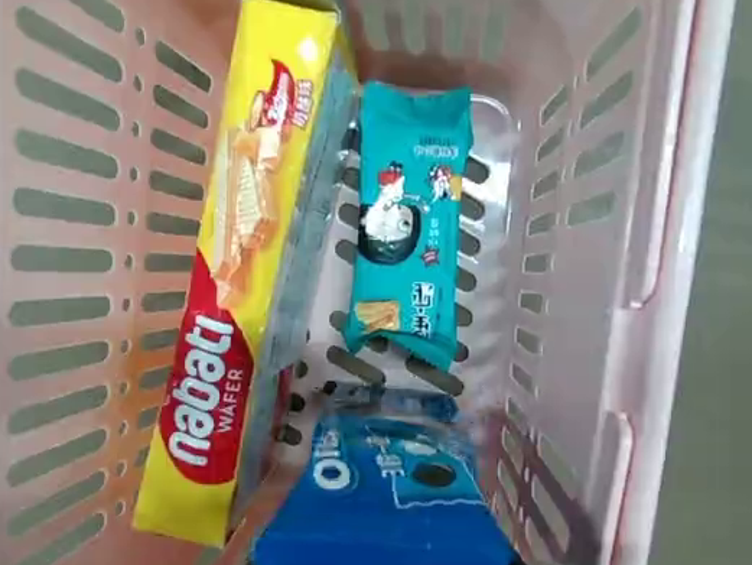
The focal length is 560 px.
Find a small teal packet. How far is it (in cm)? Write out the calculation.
Pixel: (416, 137)
Edge pixels: (400, 344), (419, 96)
Apparent size = sqrt((419 - 400)^2 + (344 - 96)^2) = 249 px
Physical size ≈ 11.4 cm
Depth = focal length * physical size / apparent size = 560 * 11.4 / 249 = 25.6 cm
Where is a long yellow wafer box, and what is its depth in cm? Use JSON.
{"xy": [290, 77], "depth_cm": 18.6}
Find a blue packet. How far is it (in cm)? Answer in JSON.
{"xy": [387, 549], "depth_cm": 11.5}
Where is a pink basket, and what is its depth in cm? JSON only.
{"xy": [595, 77], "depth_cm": 18.3}
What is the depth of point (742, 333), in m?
0.288
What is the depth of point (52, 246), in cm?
17.7
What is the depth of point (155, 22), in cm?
21.2
